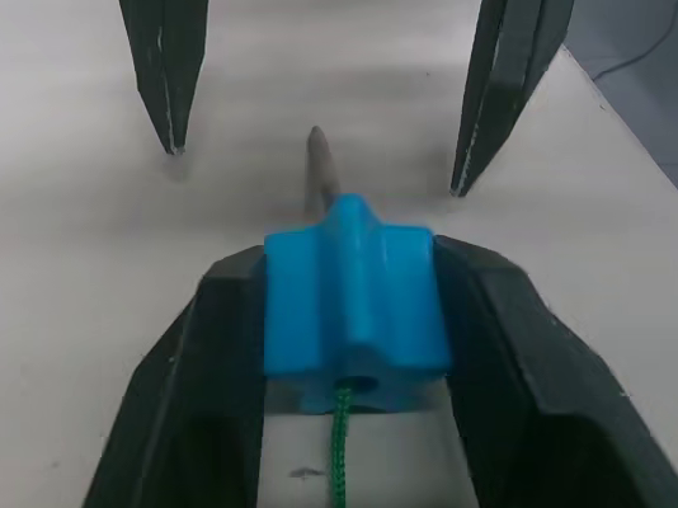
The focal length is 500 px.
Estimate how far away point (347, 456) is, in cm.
8.8
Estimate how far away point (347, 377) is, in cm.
8.1
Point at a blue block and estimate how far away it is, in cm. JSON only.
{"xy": [353, 314], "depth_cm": 7.5}
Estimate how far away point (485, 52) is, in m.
0.108
